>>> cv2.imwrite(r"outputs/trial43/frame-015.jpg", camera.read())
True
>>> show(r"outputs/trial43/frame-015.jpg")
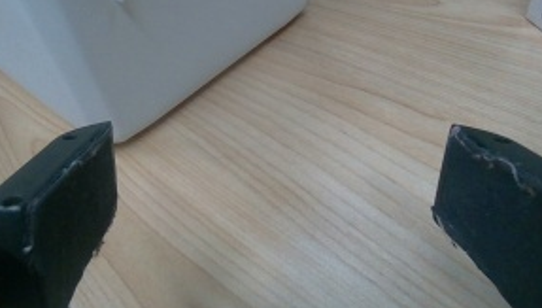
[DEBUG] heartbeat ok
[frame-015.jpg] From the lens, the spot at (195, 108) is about 20.3 cm away.
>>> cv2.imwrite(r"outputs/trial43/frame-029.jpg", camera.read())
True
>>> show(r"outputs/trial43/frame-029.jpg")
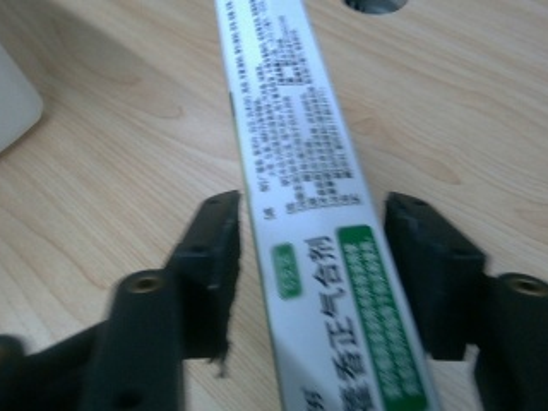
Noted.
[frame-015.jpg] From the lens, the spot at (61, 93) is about 17.2 cm away.
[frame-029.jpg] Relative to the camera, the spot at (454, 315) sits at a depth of 7.4 cm.
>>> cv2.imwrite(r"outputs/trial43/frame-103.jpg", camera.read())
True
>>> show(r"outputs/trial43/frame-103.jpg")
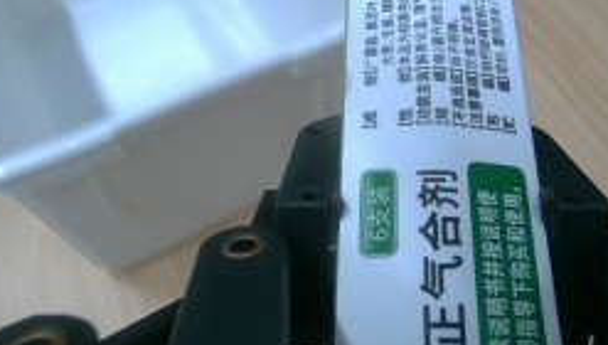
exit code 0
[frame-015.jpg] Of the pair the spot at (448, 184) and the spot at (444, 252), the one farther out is the spot at (444, 252).
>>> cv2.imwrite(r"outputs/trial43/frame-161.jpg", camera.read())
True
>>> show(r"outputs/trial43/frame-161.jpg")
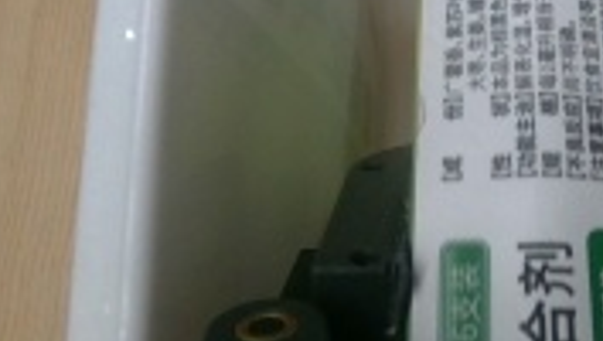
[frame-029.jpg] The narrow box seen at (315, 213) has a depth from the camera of 9.7 cm.
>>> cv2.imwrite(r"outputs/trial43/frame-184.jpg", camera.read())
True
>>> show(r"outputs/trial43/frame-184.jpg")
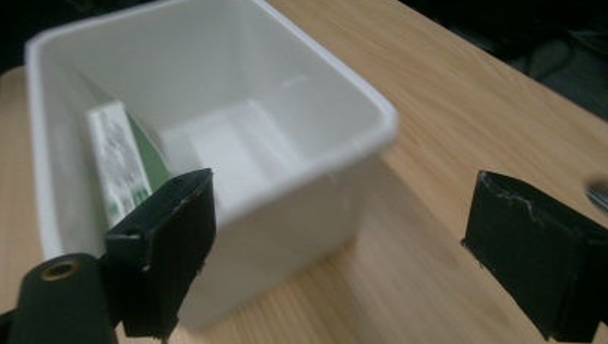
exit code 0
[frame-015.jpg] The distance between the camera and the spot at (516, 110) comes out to 18.5 cm.
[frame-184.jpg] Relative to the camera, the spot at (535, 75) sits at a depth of 134.0 cm.
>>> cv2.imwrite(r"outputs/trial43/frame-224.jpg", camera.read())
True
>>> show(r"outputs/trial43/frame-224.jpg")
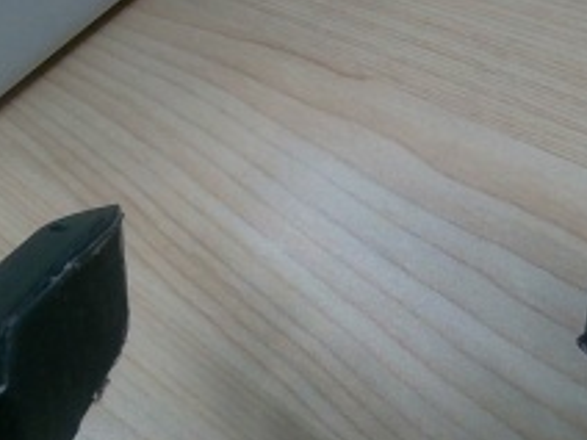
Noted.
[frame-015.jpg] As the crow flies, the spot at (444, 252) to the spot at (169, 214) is 9.9 cm.
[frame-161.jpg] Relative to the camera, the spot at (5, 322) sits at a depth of 21.8 cm.
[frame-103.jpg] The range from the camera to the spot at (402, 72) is 8.4 cm.
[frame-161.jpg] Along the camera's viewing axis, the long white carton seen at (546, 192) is 7.3 cm out.
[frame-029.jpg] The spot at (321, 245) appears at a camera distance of 9.3 cm.
